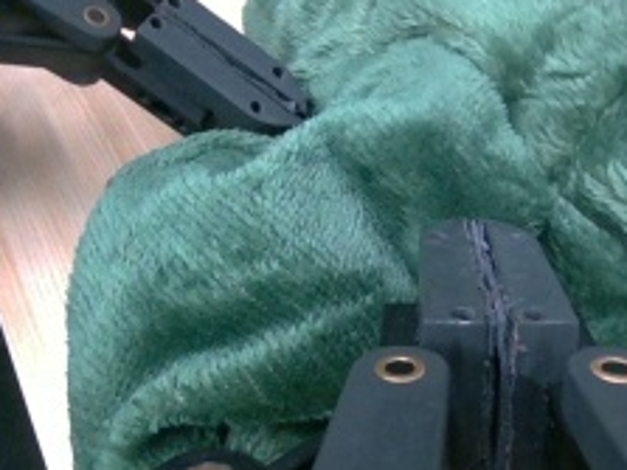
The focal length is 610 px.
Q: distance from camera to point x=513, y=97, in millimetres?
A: 124 mm.
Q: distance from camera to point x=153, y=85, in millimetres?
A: 147 mm.
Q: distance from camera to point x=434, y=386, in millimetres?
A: 65 mm.
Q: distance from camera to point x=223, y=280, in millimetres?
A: 114 mm.
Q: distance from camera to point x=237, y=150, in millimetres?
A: 139 mm.
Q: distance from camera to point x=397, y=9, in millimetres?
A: 143 mm.
